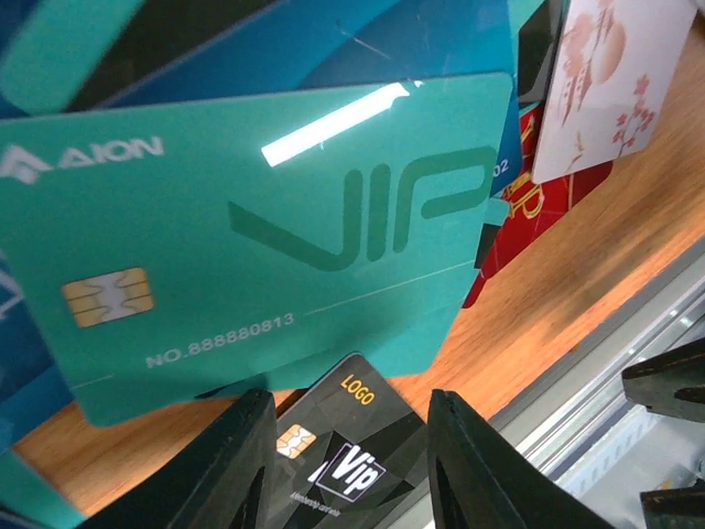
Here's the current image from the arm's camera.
If the black VIP credit card at (350, 443) were picked up and set down at the teal card at (206, 245), which way would it have moved across the image: left or right?
Options: left | right
Answer:
left
Ignoring horizontal offset, is the black VIP credit card at (350, 443) down or up from the teal card at (206, 245) in the frame?
Options: up | down
Answer:
down
Thinking about the teal card at (206, 245), would the black VIP credit card at (350, 443) need to go farther away from the camera or closer to the camera to end up in the same spot?
Options: closer | farther
Answer:
closer
